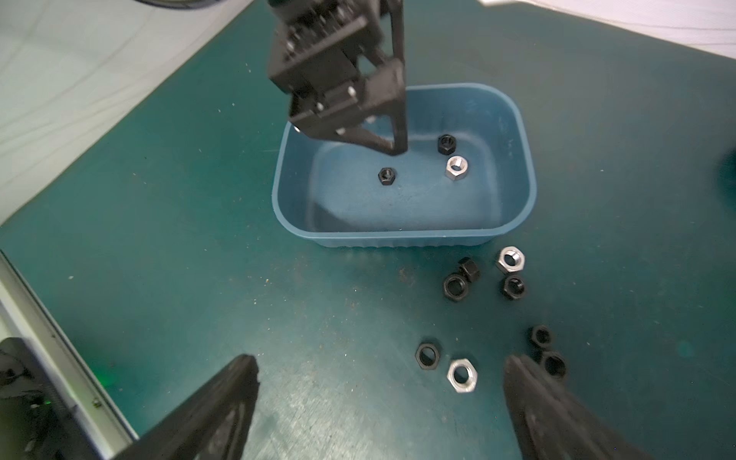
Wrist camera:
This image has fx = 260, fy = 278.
Is the width of the silver nut at (466,387) above 1 centimetre?
A) Yes
B) No
A) Yes
What distance separates the blue-grey storage box at (335,206) from the black nut at (446,142)?
A) 10.6 centimetres
B) 24.6 centimetres
C) 16.1 centimetres
C) 16.1 centimetres
Which is more close to camera, the silver nut at (466,387) or the black nut at (446,142)?
A) the silver nut
B) the black nut
A) the silver nut
